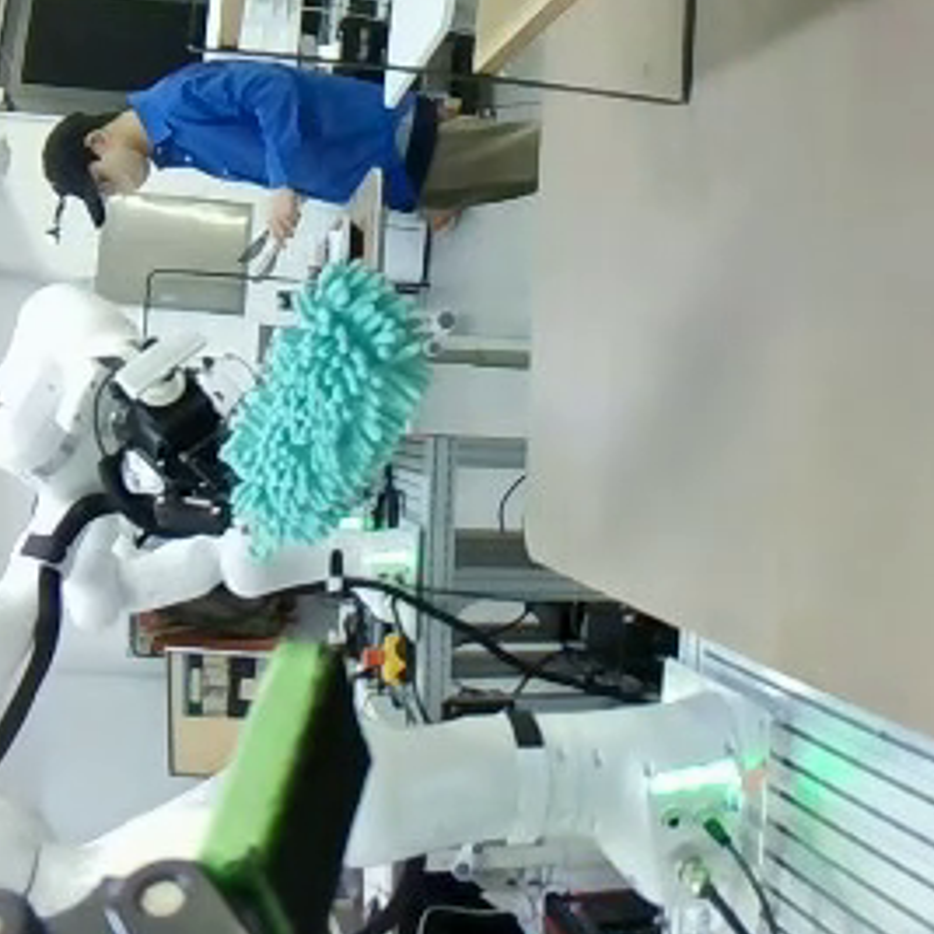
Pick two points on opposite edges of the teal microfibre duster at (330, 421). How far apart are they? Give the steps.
True span ≈ 9.4 cm
Endpoints: (264, 382), (390, 457)
Span in pixels = √((390 - 264)² + (457 - 382)²) = 147 px
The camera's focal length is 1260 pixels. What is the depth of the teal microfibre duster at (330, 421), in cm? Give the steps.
Distance from the camera = focal length · true span / span in pixels = 1260 · 9.4 / 147 = 80.6 cm
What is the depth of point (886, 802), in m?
0.84
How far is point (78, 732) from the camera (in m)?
4.58
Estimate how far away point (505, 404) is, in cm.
326.8
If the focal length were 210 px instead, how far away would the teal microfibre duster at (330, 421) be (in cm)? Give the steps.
Distance from the camera = focal length · true span / span in pixels = 210 · 9.4 / 147 = 13.4 cm
